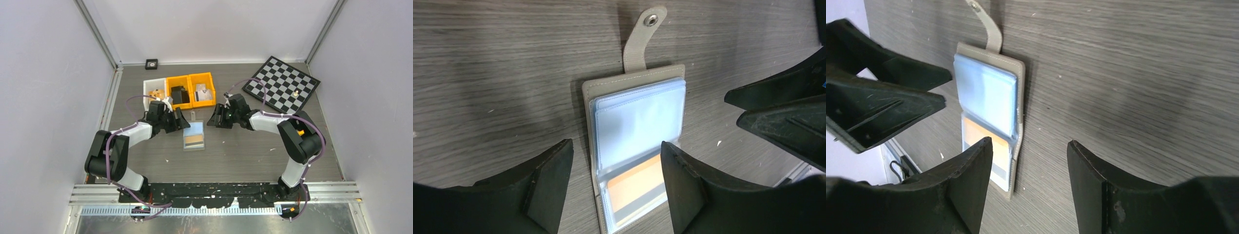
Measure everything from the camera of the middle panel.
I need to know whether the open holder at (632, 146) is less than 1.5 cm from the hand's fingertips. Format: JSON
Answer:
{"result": false}
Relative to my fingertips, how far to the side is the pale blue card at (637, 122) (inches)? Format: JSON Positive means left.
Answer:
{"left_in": -0.7}
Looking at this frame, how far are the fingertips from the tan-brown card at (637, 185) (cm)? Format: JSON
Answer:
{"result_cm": 7.2}
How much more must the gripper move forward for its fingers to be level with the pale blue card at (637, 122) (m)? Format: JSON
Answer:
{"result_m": 0.028}
